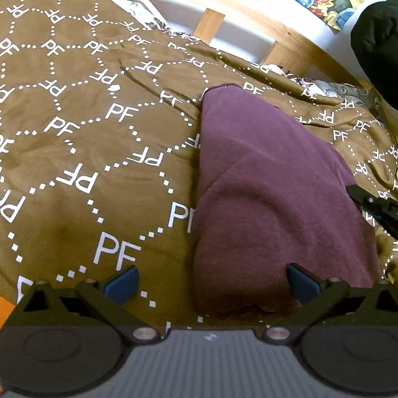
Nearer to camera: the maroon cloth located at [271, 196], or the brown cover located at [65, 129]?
Should be the maroon cloth.
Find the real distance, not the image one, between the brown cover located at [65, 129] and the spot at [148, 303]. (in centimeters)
That's roughly 18.3 cm.
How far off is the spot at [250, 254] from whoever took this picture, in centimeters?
It's roughly 14.3 cm from the lens.
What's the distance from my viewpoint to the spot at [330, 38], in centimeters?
Approximately 44.7 cm.
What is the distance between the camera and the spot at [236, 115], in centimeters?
Close to 23.3 cm.
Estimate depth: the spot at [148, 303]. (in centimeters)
Approximately 14.4 cm.
